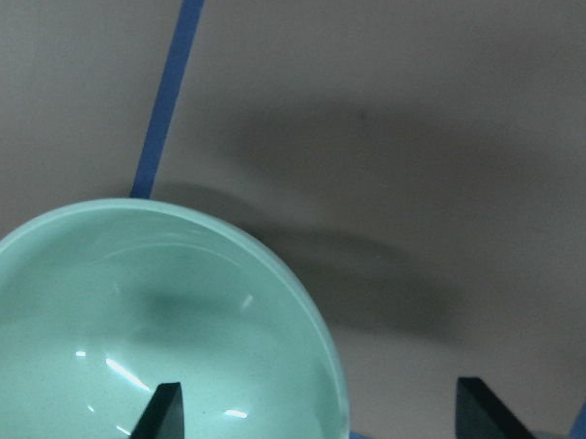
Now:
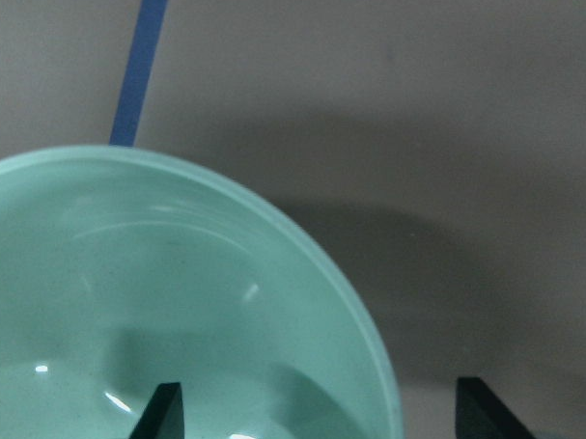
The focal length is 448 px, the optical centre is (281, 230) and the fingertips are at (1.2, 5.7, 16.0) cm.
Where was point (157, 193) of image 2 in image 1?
[172, 226]
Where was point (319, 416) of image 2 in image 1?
[294, 400]
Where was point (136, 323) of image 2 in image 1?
[155, 315]
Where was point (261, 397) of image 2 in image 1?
[251, 382]
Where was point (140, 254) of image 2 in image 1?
[158, 264]
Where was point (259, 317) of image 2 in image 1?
[252, 319]
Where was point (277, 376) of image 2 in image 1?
[265, 366]
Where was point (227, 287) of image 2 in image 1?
[228, 293]
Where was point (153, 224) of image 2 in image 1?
[170, 245]
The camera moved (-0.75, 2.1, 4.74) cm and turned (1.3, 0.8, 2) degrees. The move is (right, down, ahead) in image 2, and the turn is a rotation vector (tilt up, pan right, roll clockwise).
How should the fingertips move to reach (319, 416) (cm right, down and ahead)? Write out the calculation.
Same point in image 1: (294, 400)
Lens distortion: small
Corrected for the turn = (294, 400) rotated by (-1.3, -0.8, -2) degrees = (294, 411)
Shift in x = 294 − 319 = -25 px
Pixels from centre = 294 − 281 = 13 px
Depth = (focal length × move right − pixels from centre × move ahead) ÷ shift = (448 × (-0.75) − 13 × 4.74) ÷ (-25) = (-336 − 61.62) ÷ (-25) = -397.62 ÷ (-25) = 15.9 cm
Right of the camera = (x − centre x) × depth ÷ focal length = (319 − 281) × 15.9 ÷ 448 = 1.3 cm
Down from the camera = (y − centre y) × depth ÷ focal length = (416 − 230) × 15.9 ÷ 448 = 6.6 cm
From the fingertips = (right, down, depth) − fingertips = (1.3, 6.6, 15.9) − (1.2, 5.7, 16.0) = (0.1, 0.9, -0.1) cm
Between the fingers? yes
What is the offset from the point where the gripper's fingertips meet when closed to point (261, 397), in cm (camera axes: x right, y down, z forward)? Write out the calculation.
Same point in image 1: (251, 382)
Lens distortion: small, but the parallax is too slight for a reliable depth
Estimated depth ≈ 17.1 cm
Right of the camera = (x − centre x) × depth ÷ focal length = (261 − 281) × 17.1 ÷ 448 = -0.8 cm
Down from the camera = (y − centre y) × depth ÷ focal length = (397 − 230) × 17.1 ÷ 448 = 6.4 cm
From the fingertips = (right, down, depth) − fingertips = (-0.8, 6.4, 17.1) − (1.2, 5.7, 16.0) = (-2.0, 0.7, 1.1) cm
Between the fingers? maybe
